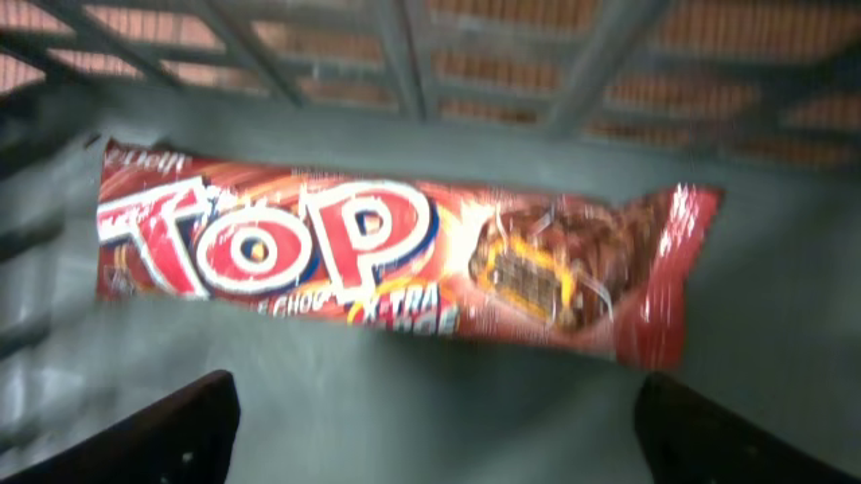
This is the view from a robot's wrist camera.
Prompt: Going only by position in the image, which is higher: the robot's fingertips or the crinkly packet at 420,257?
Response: The crinkly packet at 420,257 is higher in the image.

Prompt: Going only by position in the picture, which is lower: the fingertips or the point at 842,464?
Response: In the picture, the point at 842,464 appears lower than the fingertips.

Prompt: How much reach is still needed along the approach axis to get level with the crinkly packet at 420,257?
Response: 3.4 cm or so.

